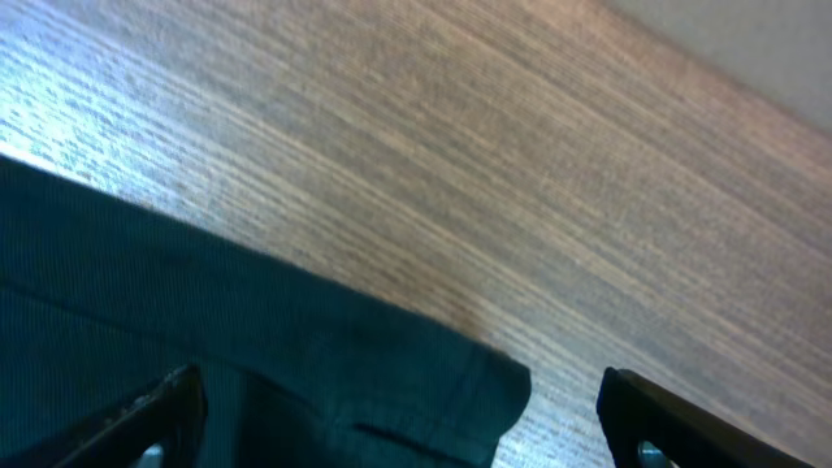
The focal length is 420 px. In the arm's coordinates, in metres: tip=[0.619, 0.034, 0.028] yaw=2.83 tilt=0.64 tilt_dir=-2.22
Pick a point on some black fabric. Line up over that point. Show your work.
Black fabric: pixel (347, 385)
Spot straight below the gripper: (387, 367)
Error right in the picture ~ -0.011 m
Error up in the picture ~ -0.005 m
Picture right, in the arm's axes = (cos(yaw), sin(yaw)) = (cos(2.83), sin(2.83)) = (-0.952, 0.307)
Picture up, in the arm's axes = (-sin(yaw), cos(yaw)) = (-0.307, -0.952)
Move = error right * picture right + error up * picture up = -0.011 * (-0.952, 0.307) + (-0.005) * (-0.307, -0.952) = (0.012, 0.001) m
Target = tip + move = (0.619, 0.034) + (0.012, 0.001) = (0.631, 0.035) m
Length of the move = sqrt(0.012**2 + 0.001**2) = 0.012 m
Already lined up (within 0.02 m)? 0.012 < 0.02, so yes
